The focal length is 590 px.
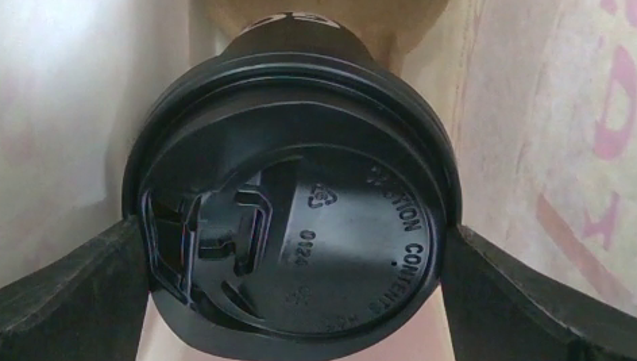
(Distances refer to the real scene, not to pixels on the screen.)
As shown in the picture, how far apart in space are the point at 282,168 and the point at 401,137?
0.027 m

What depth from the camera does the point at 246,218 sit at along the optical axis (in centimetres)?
13.6

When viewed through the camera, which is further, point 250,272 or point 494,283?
point 250,272

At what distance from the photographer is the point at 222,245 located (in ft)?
0.454

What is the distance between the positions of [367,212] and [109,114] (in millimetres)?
75

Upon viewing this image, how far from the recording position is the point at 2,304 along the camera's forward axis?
0.088 metres

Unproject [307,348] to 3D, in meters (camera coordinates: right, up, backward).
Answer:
(-0.003, -0.044, -0.156)

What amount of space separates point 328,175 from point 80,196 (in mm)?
62

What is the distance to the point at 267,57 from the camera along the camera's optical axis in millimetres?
132

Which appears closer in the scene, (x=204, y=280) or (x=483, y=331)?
(x=483, y=331)

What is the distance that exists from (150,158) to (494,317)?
8.2 cm

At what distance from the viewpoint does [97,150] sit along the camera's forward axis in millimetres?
150

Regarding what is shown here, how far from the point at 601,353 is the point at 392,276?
7.6 cm

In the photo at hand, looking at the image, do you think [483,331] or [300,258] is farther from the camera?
[300,258]

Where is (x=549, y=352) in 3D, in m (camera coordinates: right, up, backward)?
(0.033, -0.024, -0.083)

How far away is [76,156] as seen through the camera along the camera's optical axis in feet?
0.464

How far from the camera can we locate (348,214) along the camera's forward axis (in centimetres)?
13.6

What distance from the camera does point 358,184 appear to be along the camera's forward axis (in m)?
0.133

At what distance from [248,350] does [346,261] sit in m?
0.038

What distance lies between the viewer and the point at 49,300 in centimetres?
9.1

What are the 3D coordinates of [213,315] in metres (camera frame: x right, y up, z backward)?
(-0.026, -0.034, -0.147)
